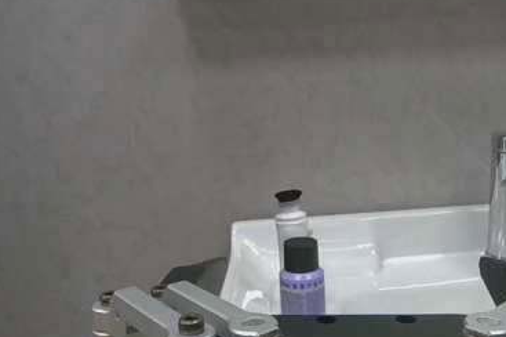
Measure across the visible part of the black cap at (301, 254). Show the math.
Real size: about 3.3 cm
Edges: (301, 238), (301, 272)
Size in pixels = 272 - 238 = 34 px
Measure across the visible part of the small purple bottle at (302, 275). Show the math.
Real size: about 4.1 cm
Edges: (280, 275), (323, 275)
Size in pixels = 323 - 280 = 43 px
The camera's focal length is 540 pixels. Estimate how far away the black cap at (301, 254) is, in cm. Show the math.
Depth = focal length * real size / size in pixels = 540 * 3.3 / 34 = 52.4 cm
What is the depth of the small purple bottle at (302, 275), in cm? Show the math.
Depth = focal length * real size / size in pixels = 540 * 4.1 / 43 = 51.5 cm
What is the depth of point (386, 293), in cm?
72.9
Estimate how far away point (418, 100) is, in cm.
83.6
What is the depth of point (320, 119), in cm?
82.7
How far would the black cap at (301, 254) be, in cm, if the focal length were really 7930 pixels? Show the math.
Depth = focal length * real size / size in pixels = 7930 * 3.3 / 34 = 769.7 cm
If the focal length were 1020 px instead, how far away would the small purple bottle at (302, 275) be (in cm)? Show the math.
Depth = focal length * real size / size in pixels = 1020 * 4.1 / 43 = 97.3 cm
